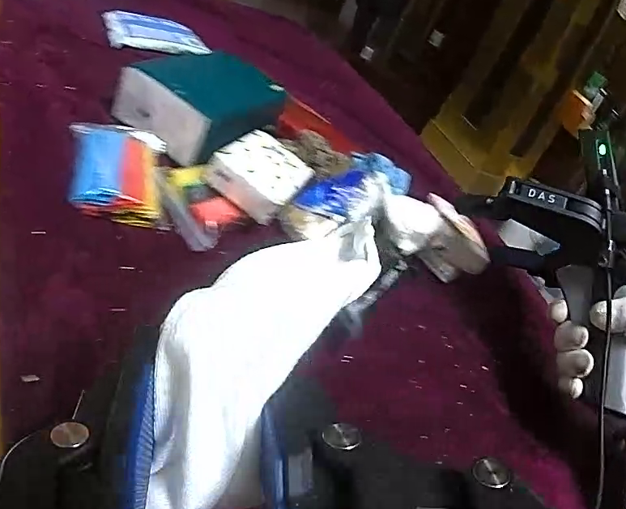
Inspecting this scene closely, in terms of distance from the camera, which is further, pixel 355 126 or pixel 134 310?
pixel 355 126

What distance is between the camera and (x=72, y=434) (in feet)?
0.238

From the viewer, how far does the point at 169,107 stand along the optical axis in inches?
13.59

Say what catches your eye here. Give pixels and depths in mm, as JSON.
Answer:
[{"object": "white sock", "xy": [249, 348], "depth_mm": 111}, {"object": "table", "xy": [63, 300], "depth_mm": 229}]

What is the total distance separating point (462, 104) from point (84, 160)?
7.779 ft

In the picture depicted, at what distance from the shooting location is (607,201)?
1.060 ft

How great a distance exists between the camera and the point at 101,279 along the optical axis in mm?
253

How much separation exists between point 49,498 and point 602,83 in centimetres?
280.4

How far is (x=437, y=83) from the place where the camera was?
10.507 feet

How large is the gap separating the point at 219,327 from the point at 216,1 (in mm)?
784

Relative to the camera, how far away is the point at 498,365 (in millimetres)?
389

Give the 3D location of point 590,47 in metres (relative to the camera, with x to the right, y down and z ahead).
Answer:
(1.363, -0.897, 1.930)

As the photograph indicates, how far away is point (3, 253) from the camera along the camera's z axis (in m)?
0.227

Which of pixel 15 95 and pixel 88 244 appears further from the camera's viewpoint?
pixel 15 95

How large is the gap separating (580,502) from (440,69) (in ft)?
11.182

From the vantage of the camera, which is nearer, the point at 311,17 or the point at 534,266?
the point at 534,266

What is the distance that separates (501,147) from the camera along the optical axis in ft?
7.404

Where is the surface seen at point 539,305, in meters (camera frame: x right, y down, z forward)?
(0.258, 0.061, 0.518)
